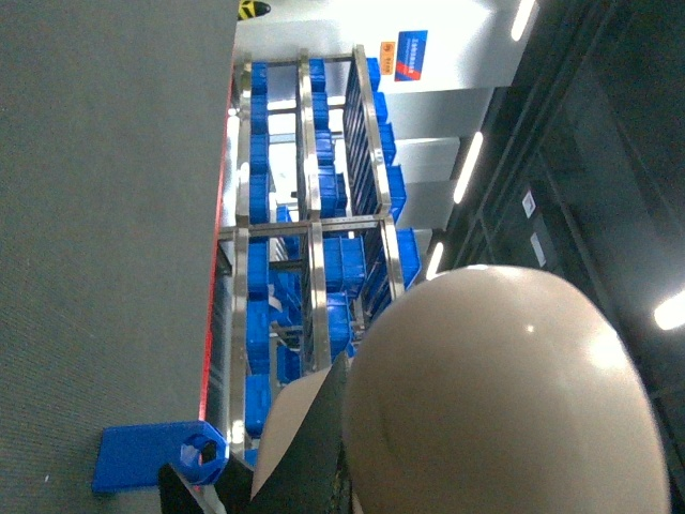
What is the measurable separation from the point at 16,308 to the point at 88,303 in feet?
0.268

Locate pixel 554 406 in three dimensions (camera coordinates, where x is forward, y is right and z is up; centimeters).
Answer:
(7.3, 3.5, -2.4)

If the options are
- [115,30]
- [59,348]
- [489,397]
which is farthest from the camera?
[115,30]

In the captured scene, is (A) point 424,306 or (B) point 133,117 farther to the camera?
(B) point 133,117

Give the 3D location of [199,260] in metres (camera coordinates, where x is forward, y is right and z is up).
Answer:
(0.674, -0.240, 0.010)

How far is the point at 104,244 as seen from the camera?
37.8 centimetres

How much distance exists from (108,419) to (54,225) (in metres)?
0.173

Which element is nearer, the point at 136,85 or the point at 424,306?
the point at 424,306

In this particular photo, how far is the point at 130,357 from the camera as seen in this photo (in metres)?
0.417

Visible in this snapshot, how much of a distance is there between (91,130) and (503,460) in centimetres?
41.7

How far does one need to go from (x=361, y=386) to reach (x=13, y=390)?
0.893 feet

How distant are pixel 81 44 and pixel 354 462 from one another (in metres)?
0.421

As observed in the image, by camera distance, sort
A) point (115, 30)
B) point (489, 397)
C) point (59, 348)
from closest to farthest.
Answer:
1. point (489, 397)
2. point (59, 348)
3. point (115, 30)

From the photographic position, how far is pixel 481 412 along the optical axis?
7.4cm

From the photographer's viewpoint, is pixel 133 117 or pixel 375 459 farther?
pixel 133 117

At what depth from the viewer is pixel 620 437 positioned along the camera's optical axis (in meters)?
0.074

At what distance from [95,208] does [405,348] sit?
0.371m

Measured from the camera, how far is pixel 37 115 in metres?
0.296

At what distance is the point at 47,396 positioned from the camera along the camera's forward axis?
0.289 m

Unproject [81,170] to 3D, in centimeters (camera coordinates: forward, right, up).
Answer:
(34.9, -22.2, 7.9)

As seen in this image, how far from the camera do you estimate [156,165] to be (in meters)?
0.520

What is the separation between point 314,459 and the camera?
9.3 centimetres

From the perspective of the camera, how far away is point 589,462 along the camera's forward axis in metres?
0.072
